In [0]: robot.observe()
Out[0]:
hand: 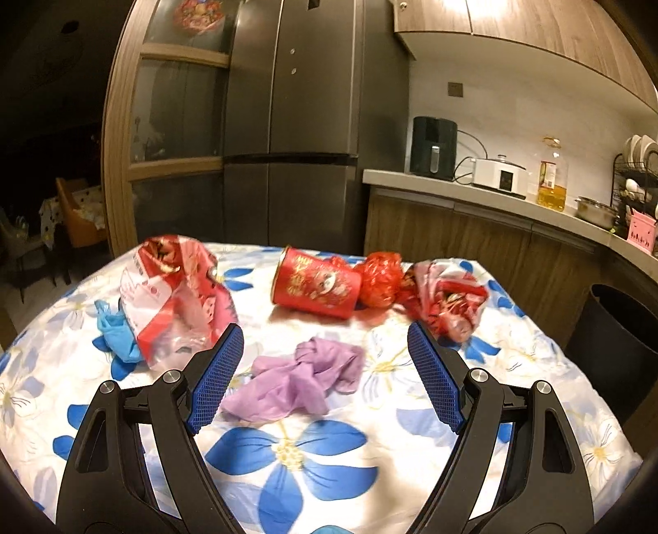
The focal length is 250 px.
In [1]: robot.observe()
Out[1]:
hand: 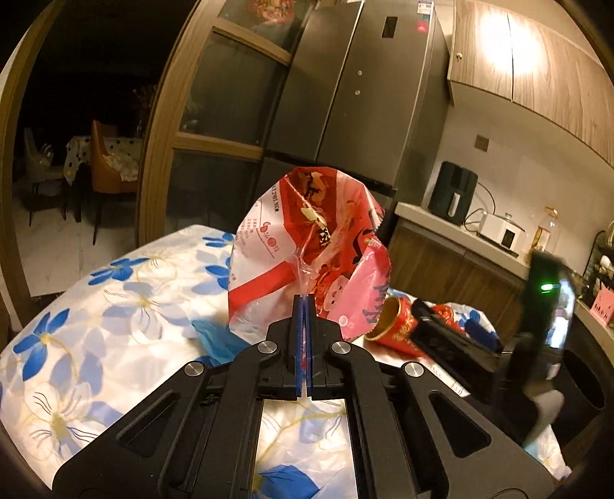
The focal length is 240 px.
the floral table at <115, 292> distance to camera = 0.207 m
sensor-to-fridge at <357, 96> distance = 0.797 m
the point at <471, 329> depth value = 0.201 m
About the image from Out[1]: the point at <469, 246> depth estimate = 0.727 m
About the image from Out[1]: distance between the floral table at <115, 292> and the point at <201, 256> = 0.169 m
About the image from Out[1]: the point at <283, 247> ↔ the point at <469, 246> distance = 0.856 m
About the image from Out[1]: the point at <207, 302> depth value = 0.264 m
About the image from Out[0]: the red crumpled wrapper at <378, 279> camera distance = 0.262 m
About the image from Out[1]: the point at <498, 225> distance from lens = 0.817 m
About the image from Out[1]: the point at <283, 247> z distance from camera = 0.158 m
